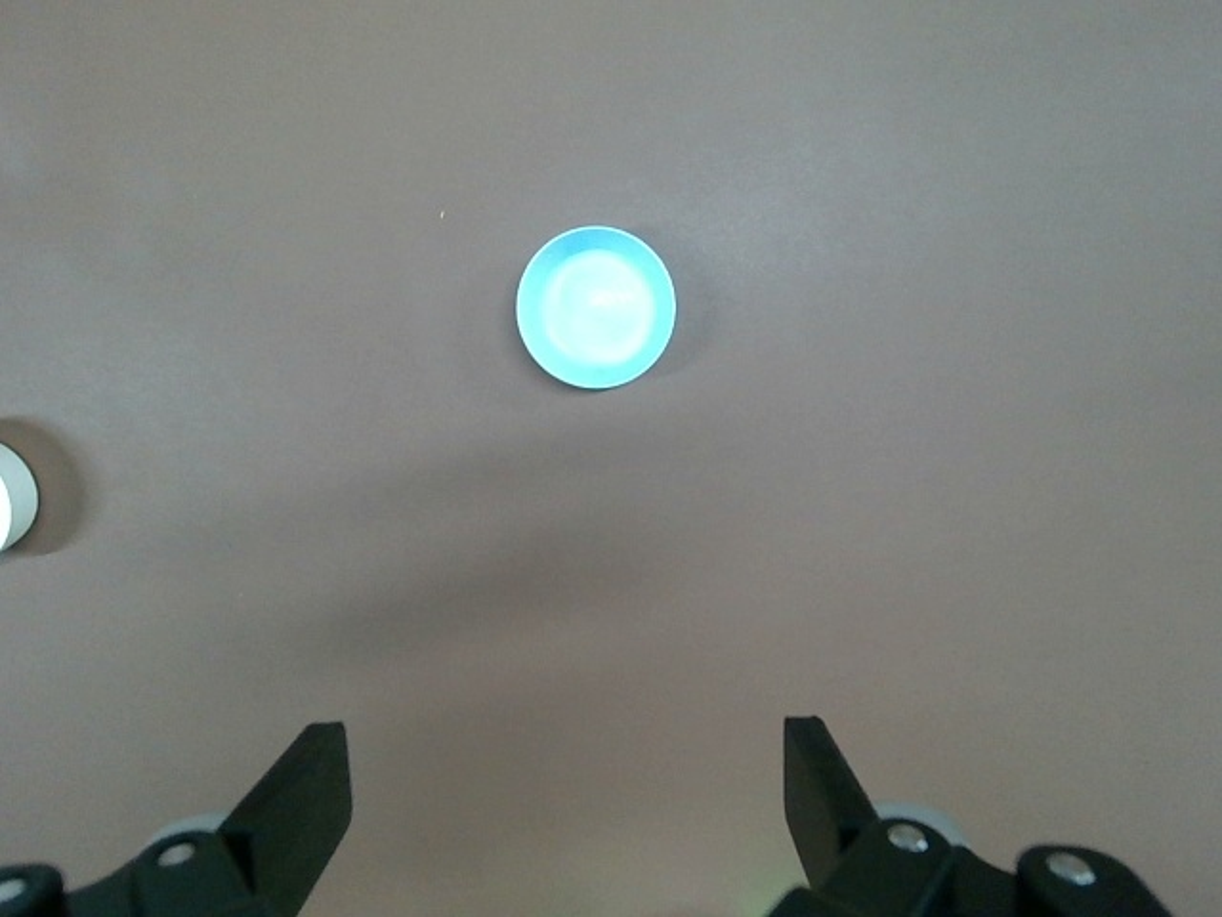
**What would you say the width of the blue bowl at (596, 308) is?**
Somewhere near 12.5 cm.

